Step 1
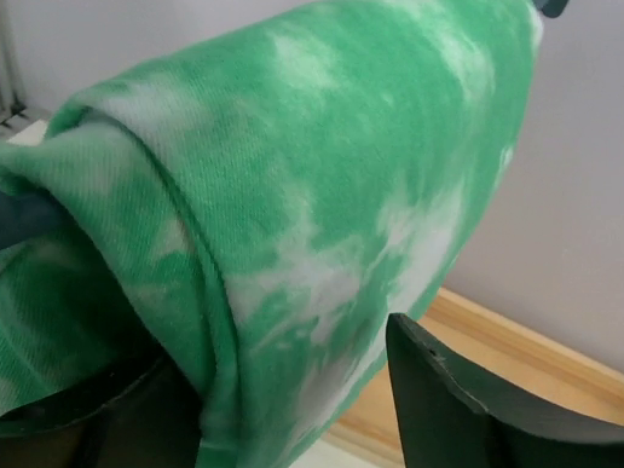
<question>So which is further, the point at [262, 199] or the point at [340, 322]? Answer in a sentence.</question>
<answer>It would be the point at [340, 322].</answer>
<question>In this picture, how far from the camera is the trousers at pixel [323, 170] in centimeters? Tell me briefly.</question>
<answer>Maybe 10.6 cm.</answer>
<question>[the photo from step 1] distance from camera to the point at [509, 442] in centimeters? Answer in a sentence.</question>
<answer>That's 6.0 cm.</answer>
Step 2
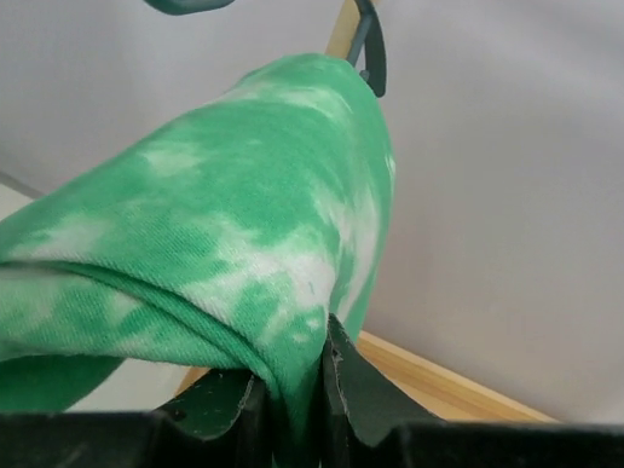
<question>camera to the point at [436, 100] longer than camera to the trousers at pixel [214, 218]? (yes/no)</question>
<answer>Yes</answer>
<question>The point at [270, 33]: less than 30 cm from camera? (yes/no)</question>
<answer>No</answer>
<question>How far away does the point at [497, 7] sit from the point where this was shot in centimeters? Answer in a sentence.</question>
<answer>It's roughly 42.7 cm from the lens.</answer>
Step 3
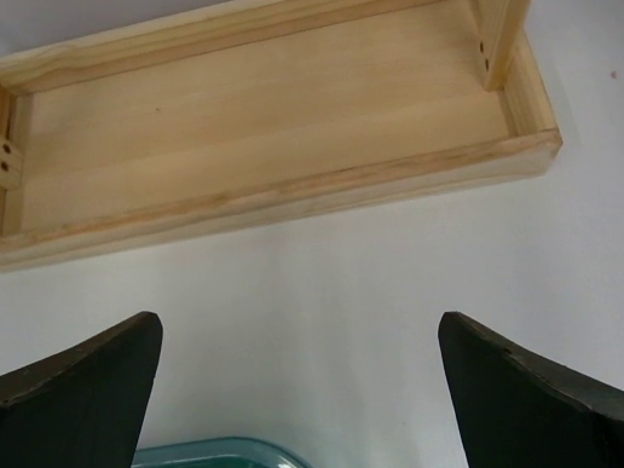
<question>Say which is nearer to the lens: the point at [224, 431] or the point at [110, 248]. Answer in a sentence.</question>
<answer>The nearer one is the point at [224, 431].</answer>
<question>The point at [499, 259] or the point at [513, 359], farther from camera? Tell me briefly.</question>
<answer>The point at [499, 259], by depth.</answer>
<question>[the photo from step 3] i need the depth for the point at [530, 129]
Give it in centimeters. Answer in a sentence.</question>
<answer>That's 41.3 cm.</answer>
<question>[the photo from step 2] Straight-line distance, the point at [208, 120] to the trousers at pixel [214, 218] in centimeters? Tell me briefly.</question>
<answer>~5.0 cm</answer>
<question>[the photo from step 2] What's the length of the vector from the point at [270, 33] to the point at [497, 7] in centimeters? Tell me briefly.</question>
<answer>Estimated: 21.9 cm.</answer>
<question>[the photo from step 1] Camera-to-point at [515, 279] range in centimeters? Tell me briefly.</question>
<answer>Estimated at 60.2 cm.</answer>
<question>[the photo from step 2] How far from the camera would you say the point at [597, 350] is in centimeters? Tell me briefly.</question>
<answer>Close to 60.0 cm.</answer>
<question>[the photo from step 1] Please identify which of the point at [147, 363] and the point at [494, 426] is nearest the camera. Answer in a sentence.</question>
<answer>I'd say the point at [494, 426].</answer>
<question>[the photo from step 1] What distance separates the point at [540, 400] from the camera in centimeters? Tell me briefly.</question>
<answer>8.1 cm, roughly.</answer>
